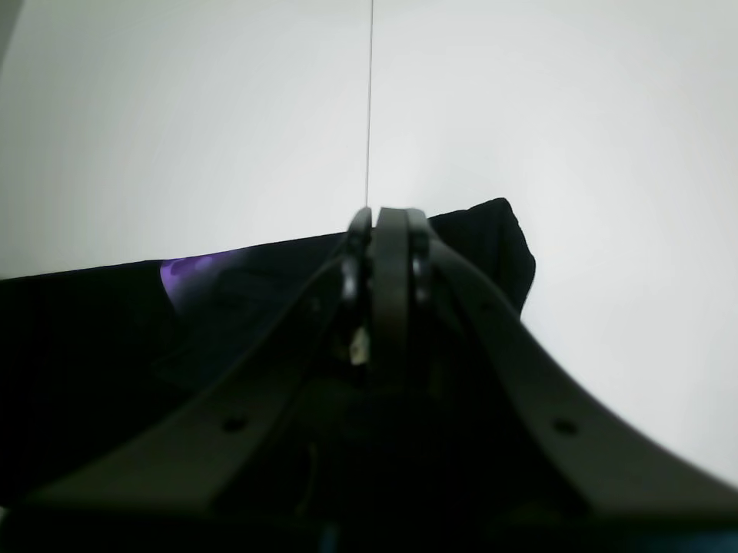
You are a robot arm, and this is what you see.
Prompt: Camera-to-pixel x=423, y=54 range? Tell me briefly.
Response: Roughly 0.317 meters from the viewpoint.

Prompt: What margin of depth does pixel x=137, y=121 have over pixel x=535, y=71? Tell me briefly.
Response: Just about 0.118 meters.

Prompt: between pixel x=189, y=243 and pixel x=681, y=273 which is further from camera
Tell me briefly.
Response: Probably pixel x=189, y=243.

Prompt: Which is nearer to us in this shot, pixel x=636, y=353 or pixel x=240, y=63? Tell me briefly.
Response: Pixel x=636, y=353 is in front.

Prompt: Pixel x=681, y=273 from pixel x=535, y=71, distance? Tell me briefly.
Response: Somewhere around 0.163 meters.

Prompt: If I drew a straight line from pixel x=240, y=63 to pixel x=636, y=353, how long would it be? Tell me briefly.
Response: Roughly 0.381 meters.

